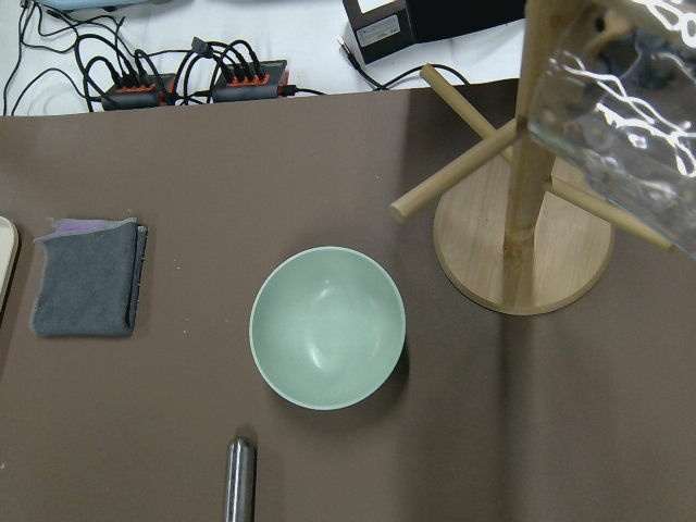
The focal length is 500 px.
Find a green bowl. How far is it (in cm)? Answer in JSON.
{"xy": [327, 325], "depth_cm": 46.5}
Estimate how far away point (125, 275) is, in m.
0.53
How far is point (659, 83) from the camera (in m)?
0.15
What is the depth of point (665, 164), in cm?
15.9
